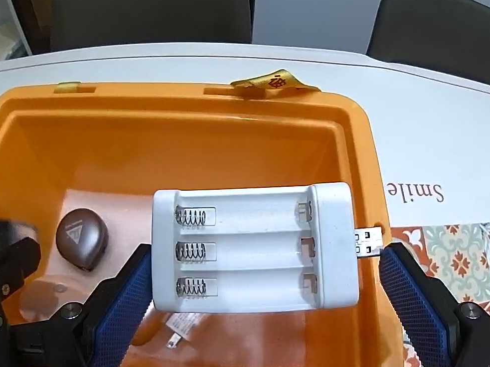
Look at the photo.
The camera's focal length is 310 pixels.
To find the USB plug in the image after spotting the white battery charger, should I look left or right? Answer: Right
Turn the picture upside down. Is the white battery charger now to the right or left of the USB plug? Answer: Right
